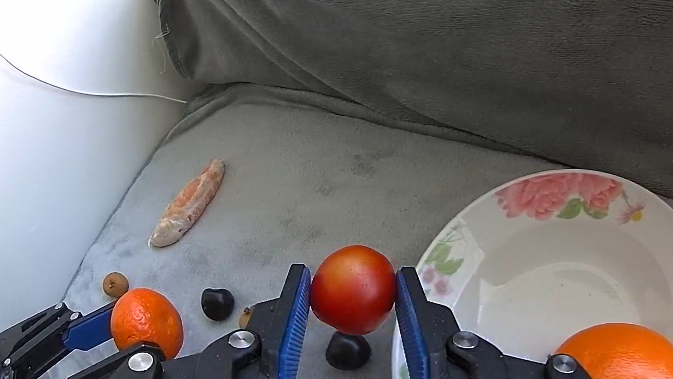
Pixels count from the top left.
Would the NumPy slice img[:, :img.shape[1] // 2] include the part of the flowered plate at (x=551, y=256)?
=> No
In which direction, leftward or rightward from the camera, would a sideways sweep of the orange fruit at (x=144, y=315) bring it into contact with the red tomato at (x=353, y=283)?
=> Rightward
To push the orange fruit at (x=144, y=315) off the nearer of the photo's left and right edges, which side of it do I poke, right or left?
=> Right
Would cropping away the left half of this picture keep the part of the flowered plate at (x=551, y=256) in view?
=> Yes
